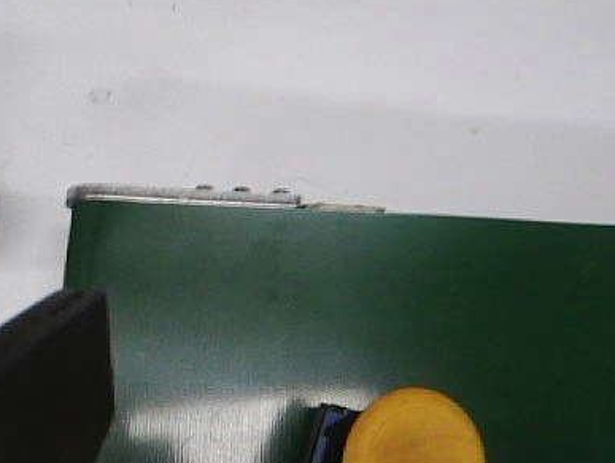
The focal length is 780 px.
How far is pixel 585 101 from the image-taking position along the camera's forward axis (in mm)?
399

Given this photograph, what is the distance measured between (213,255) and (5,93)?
13.7 centimetres

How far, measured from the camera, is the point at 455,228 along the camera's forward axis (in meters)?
0.296

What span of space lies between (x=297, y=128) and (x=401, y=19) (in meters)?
0.084

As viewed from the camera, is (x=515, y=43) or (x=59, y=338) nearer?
(x=59, y=338)

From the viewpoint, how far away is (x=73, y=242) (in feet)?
0.908

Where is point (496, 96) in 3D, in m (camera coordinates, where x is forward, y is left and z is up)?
(0.390, -0.097, 0.069)

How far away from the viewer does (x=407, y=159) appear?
1.219 ft

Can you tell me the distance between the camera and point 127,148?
1.146 feet

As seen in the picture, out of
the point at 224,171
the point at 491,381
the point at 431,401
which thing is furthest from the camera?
the point at 224,171

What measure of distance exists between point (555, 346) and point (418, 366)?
0.179 feet

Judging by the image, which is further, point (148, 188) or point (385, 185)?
point (385, 185)

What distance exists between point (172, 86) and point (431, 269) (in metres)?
0.151

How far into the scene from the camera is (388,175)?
36.7cm

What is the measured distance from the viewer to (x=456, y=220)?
29.6cm

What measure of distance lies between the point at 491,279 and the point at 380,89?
0.127m

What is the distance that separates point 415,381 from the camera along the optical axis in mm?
281

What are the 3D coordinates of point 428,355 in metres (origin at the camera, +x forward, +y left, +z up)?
(0.283, -0.044, -0.045)

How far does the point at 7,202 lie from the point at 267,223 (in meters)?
0.121

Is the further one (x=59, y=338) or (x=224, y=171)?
(x=224, y=171)

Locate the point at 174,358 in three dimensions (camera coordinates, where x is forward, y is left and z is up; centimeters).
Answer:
(26.9, 4.3, -4.1)

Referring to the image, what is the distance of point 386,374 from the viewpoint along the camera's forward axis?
0.279 metres

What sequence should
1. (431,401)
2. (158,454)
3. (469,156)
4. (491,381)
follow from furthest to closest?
1. (469,156)
2. (491,381)
3. (158,454)
4. (431,401)
